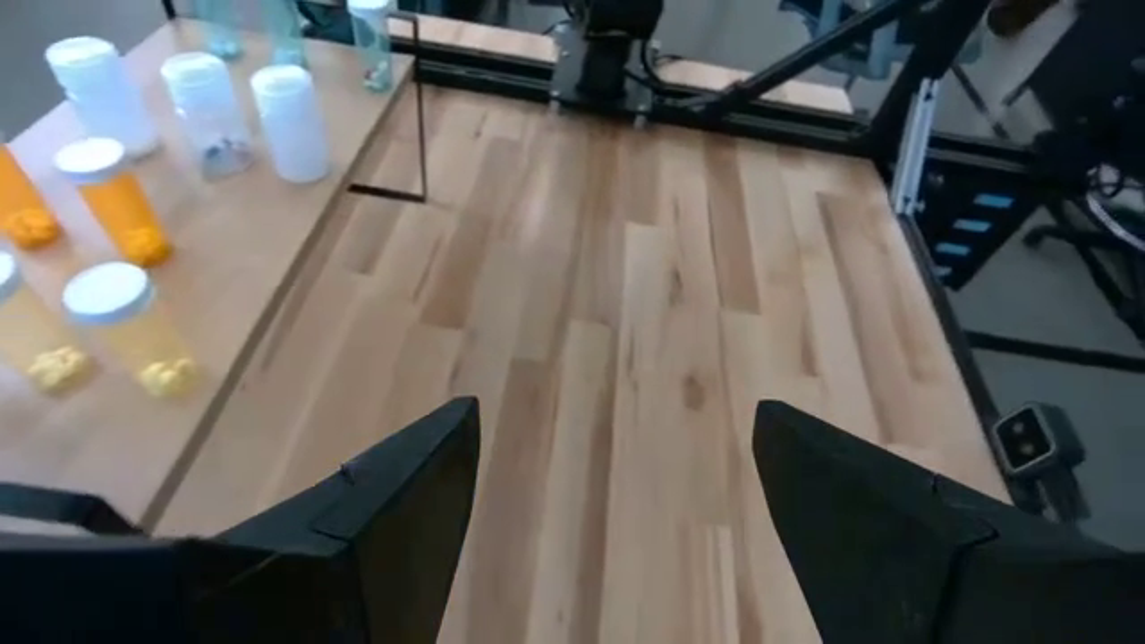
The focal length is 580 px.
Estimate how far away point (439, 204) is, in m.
0.581
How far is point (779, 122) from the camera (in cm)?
74.0
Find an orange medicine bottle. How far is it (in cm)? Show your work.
Location: (93, 161)
Edge pixels: (96, 217), (139, 185)
Size in pixels = √((139 − 96)² + (217 − 185)²) = 54 px
Real size ≈ 2.6 cm
Distance from the camera = focal length × real size ÷ size in pixels = 580 × 2.6 ÷ 54 = 27.9 cm
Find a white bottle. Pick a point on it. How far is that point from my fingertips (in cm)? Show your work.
Where the fingertips would meet: pixel (630, 428), depth ≈ 11.0 cm
White bottle: pixel (292, 124), depth ≈ 33.1 cm
Forward = object depth − fingertip depth = 33.1 − 11.0 = 22.1 cm
Right of the fingertips ≈ -17.3 cm
Down from the fingertips ≈ -13.6 cm
Distance = √(forward² + right² + down²) = √(22.1² + (-17.3)² + (-13.6)²) = 31.2 cm
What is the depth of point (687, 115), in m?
0.726
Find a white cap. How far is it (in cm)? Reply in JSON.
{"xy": [110, 294], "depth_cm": 21.1}
